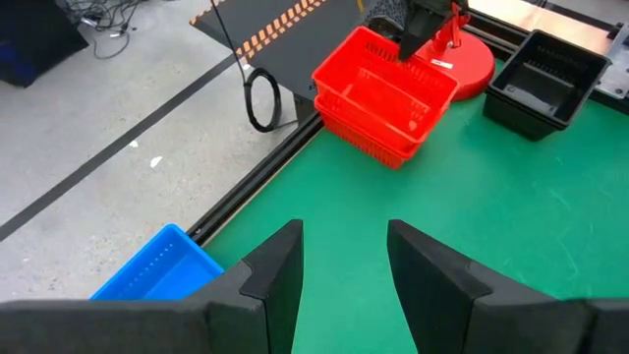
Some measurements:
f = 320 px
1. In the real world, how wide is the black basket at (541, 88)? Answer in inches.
4.4 in
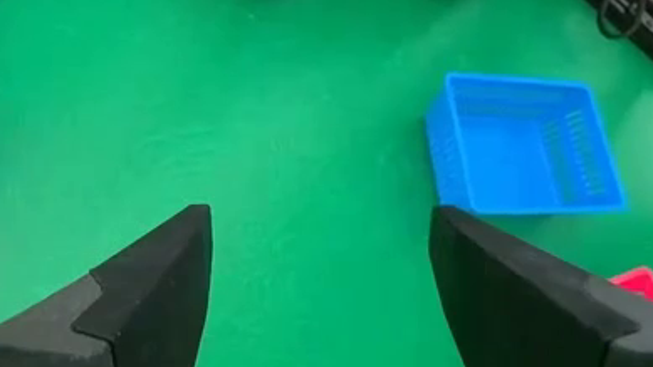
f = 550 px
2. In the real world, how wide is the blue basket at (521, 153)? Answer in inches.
6.0 in
